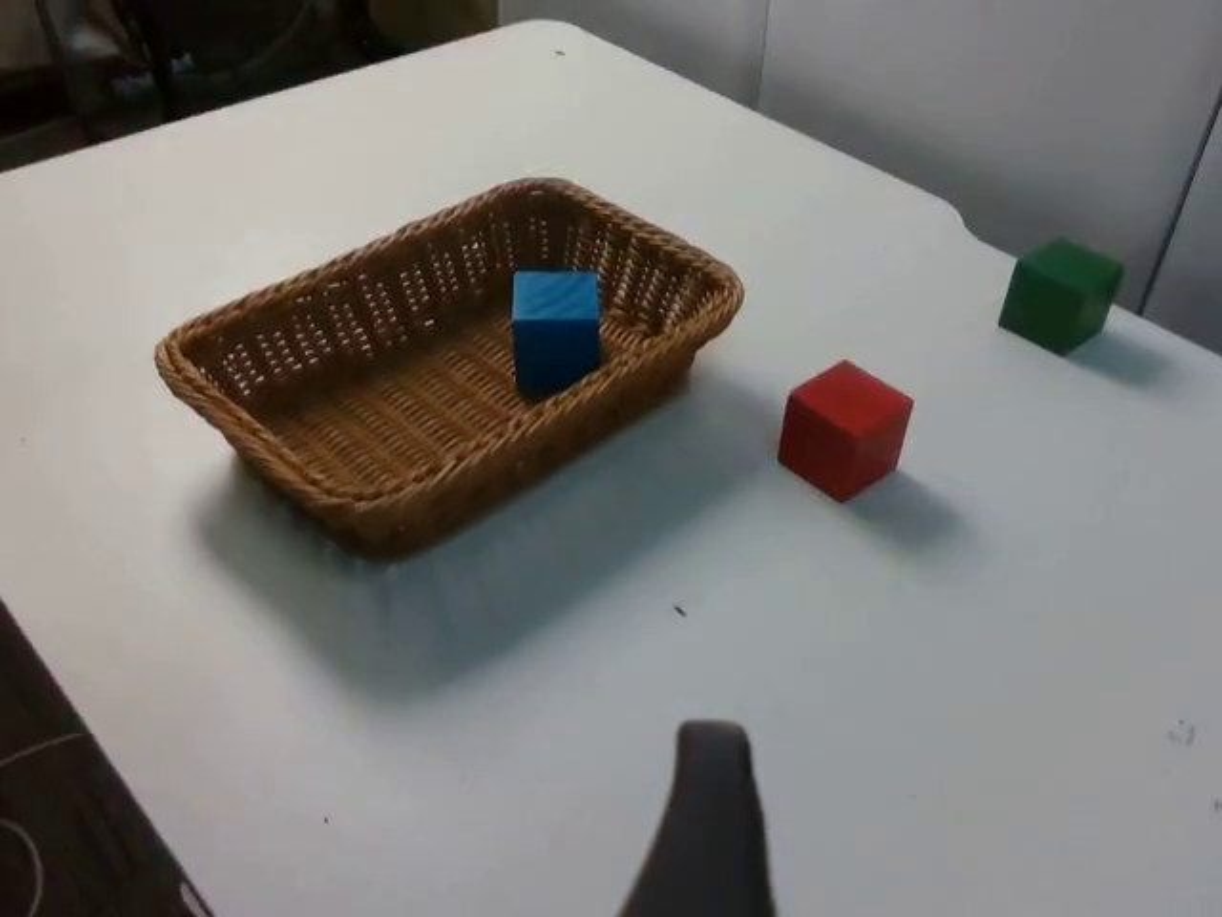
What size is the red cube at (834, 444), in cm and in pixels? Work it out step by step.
Actual size ≈ 6.7 cm
Edges: (812, 483), (874, 377)
Size in the image = √((874 − 812)² + (483 − 377)²) = 123 px
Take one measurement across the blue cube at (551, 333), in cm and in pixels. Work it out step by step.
Actual size ≈ 4.9 cm
Edges: (512, 335), (598, 331)
Size in the image = √((598 − 512)² + (335 − 331)²) = 86 px
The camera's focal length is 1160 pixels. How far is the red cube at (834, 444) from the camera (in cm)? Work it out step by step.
Depth = focal length × actual size / size in the image = 1160 × 6.7 / 123 = 63.2 cm
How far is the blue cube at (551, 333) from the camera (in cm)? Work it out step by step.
Depth = focal length × actual size / size in the image = 1160 × 4.9 / 86 = 66.1 cm
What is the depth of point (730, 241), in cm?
85.2
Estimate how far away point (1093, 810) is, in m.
0.500
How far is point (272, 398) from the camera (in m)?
0.676
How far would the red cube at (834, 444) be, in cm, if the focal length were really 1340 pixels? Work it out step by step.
Depth = focal length × actual size / size in the image = 1340 × 6.7 / 123 = 73.0 cm
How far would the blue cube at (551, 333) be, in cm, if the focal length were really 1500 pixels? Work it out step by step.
Depth = focal length × actual size / size in the image = 1500 × 4.9 / 86 = 85.5 cm
